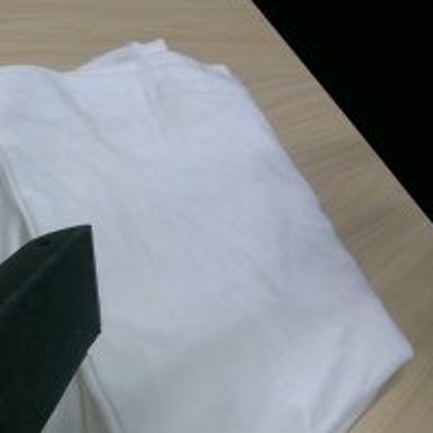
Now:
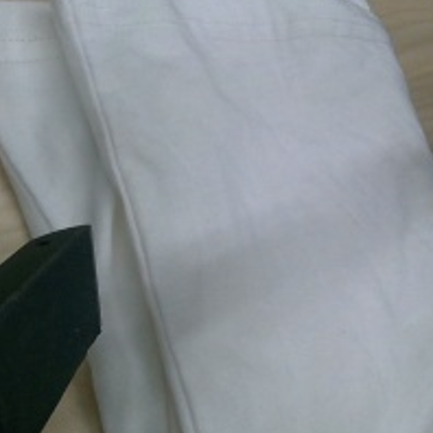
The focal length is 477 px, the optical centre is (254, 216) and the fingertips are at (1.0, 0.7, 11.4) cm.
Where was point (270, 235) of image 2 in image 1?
[157, 240]
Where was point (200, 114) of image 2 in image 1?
[85, 156]
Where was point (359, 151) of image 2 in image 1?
[231, 175]
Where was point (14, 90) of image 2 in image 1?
out of view
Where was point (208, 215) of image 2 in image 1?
[99, 226]
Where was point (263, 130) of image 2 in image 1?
[144, 166]
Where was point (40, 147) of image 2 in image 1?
out of view
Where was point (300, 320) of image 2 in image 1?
[192, 302]
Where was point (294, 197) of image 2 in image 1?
[176, 212]
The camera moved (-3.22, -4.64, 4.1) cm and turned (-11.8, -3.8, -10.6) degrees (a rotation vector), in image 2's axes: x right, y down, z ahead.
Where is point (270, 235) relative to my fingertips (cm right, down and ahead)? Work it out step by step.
Same point in image 1: (157, 240)
Lens distortion: small
Corrected for the turn = (157, 240) rotated by (11.8, 3.8, 10.6) degrees = (195, 126)
Parallax in y = 126 - 235 = -109 px
Pixels from centre = 126 - 216 = -90 px
Depth = (focal length * move down - pixels from centre * move ahead) / parallax = (477 * (-4.64) - (-90) * 4.1) / (-109) = (-2213.28 - (-369)) / (-109) = -1844.28 / (-109) = 16.9 cm
Right of the camera = (x - centre x) * depth / focal length = (270 - 254) * 16.9 / 477 = 0.6 cm
Down from the camera = (y - centre y) * depth / focal length = (235 - 216) * 16.9 / 477 = 0.7 cm
From the fingertips = (right, down, depth) - fingertips = (0.6, 0.7, 16.9) - (1.0, 0.7, 11.4) = (-0.4, 0.0, 5.5) cm
Would closing now pinch that exact spot? no
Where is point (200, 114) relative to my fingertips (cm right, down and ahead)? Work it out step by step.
Same point in image 1: (85, 156)
Lens distortion: small
Corrected for the turn = (85, 156) rotated by (11.8, 3.8, 10.6) degrees = (135, 26)
Parallax in y = 26 - 114 = -88 px
Pixels from centre = 26 - 216 = -190 px
Depth = (focal length * move down - pixels from centre * move ahead) / parallax = (477 * (-4.64) - (-190) * 4.1) / (-88) = (-2213.28 - (-779)) / (-88) = -1434.28 / (-88) = 16.3 cm
Right of the camera = (x - centre x) * depth / focal length = (200 - 254) * 16.3 / 477 = -1.8 cm
Down from the camera = (y - centre y) * depth / focal length = (114 - 216) * 16.3 / 477 = -3.5 cm
From the fingertips = (right, down, depth) - fingertips = (-1.8, -3.5, 16.3) - (1.0, 0.7, 11.4) = (-2.8, -4.2, 4.9) cm
Would closing now pinch that exact spot? no
